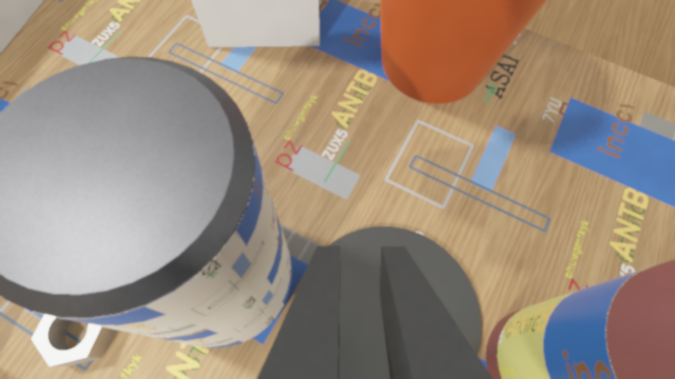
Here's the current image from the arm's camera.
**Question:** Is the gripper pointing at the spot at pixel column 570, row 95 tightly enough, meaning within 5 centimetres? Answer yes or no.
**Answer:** no

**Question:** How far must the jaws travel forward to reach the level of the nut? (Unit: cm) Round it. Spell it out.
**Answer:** four centimetres

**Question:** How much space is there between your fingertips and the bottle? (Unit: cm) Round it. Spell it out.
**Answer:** seven centimetres

